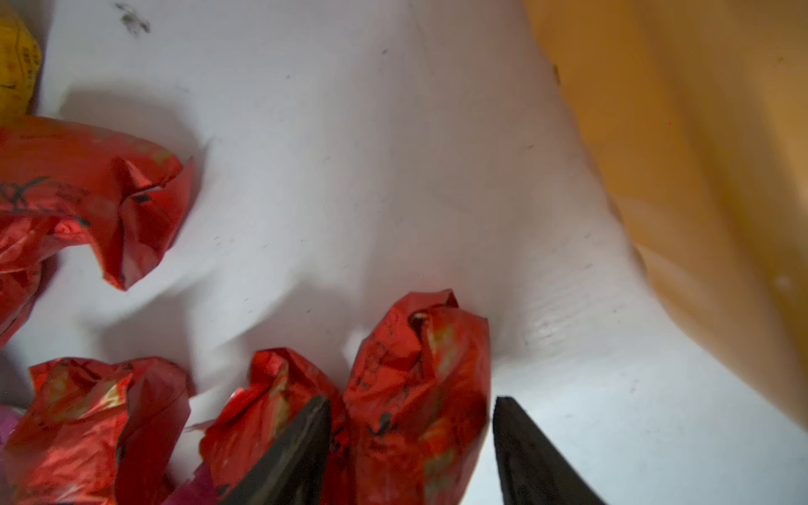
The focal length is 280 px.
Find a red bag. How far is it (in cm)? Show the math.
Pixel: (416, 397)
Opposite edges: (344, 397), (489, 397)
Size in the image = 489 - 344 = 145 px
True size: about 4.5 cm
Distance = focal length * true size / size in the image = 280 * 4.5 / 145 = 8.7 cm
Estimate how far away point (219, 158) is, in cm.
11.4
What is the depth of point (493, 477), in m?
0.13
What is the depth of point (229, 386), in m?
0.14
